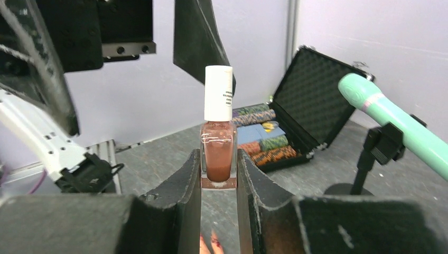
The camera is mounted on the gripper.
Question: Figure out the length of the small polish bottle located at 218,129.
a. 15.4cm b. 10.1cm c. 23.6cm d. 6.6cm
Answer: d

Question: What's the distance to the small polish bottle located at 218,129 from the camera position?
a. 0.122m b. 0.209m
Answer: a

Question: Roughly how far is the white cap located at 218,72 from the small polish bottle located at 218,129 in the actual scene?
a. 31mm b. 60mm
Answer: a

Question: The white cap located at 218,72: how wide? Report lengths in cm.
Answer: 1.5cm

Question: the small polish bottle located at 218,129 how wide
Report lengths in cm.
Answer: 1.9cm

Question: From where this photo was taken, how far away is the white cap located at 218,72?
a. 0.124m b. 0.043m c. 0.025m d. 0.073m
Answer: a

